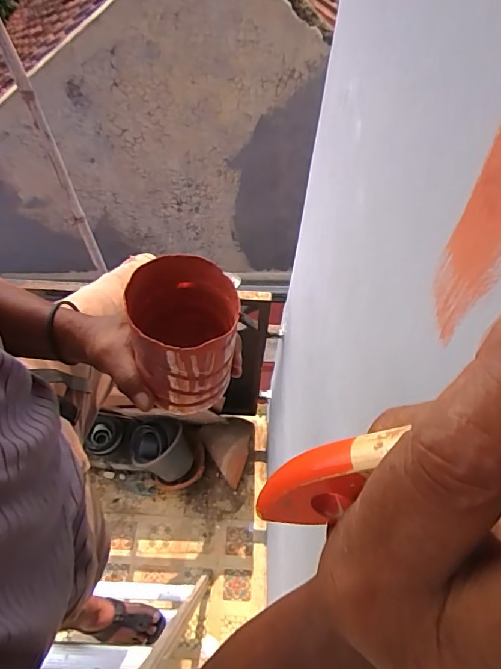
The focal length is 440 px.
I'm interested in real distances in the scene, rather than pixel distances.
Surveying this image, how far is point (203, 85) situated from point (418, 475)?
2480 millimetres

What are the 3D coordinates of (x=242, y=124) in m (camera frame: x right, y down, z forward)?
(-0.040, -1.124, 2.357)

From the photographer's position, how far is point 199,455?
6.565ft

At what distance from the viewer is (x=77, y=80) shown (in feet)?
7.245

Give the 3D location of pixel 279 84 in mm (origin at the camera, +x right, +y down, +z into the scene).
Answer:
(145, -1241, 2189)

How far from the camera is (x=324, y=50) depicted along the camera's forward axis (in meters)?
2.044

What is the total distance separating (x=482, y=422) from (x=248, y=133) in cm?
256.2

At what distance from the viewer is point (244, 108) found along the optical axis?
228.7cm

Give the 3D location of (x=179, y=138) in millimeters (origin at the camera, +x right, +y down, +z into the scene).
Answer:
(-396, -1089, 2452)

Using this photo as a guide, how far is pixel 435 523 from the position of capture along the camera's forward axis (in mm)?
93

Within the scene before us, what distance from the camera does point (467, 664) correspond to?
0.308ft

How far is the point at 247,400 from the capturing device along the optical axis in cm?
193.4

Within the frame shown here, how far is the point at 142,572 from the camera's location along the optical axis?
70.03 inches

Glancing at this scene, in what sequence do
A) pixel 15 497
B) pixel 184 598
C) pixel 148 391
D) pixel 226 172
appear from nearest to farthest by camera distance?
1. pixel 15 497
2. pixel 148 391
3. pixel 184 598
4. pixel 226 172

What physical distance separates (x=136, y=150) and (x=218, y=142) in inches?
18.85

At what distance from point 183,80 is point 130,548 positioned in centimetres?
218.7

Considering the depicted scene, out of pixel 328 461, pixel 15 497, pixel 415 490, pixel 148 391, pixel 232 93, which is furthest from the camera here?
pixel 232 93

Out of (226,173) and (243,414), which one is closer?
(243,414)

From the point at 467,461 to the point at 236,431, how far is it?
200.3 cm

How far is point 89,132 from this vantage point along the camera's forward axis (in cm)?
241.6

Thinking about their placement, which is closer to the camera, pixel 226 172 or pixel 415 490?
pixel 415 490

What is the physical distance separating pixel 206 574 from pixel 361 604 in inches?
74.71

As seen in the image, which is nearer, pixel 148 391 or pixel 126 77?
pixel 148 391
